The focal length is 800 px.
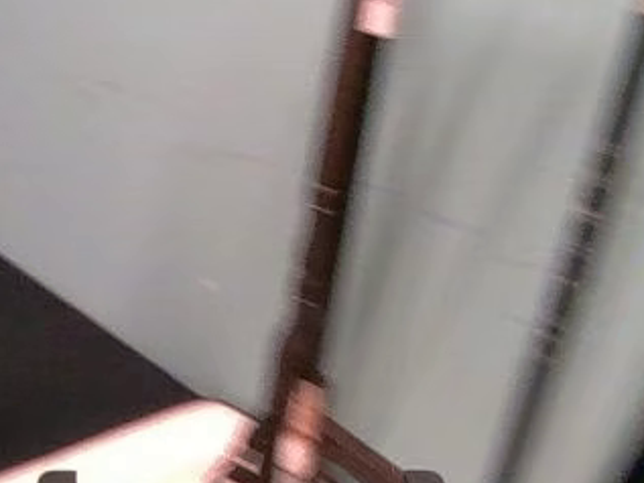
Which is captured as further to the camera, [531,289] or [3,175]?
[3,175]

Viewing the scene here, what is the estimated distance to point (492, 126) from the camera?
396mm

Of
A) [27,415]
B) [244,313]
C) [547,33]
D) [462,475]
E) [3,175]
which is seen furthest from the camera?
[3,175]

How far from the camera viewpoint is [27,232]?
71.2 centimetres

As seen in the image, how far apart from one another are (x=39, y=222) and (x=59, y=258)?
4.2cm

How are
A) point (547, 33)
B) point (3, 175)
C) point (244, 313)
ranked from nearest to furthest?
point (547, 33) < point (244, 313) < point (3, 175)

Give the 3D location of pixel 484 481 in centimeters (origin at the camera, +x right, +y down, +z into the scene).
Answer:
(8.0, 12.2, 41.5)

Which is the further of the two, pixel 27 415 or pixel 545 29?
pixel 27 415

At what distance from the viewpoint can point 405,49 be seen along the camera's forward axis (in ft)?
1.391

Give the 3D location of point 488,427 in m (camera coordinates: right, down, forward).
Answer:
(0.081, 0.092, 0.410)

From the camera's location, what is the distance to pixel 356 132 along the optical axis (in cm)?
32.4

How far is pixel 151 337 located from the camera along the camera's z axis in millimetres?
607

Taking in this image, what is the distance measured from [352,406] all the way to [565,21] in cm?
23.5

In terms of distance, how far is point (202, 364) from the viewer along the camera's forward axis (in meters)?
0.570

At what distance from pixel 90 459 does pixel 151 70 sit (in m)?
0.274

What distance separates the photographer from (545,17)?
0.375 m

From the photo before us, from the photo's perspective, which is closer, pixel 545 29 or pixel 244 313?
pixel 545 29

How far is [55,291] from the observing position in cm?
69.1

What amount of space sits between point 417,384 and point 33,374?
25.7 centimetres

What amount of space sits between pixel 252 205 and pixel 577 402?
0.230 meters

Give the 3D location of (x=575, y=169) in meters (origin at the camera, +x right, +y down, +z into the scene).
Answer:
(0.111, -0.032, 0.373)

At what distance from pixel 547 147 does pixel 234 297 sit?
24.1 cm

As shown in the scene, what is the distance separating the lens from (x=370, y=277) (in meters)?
0.455
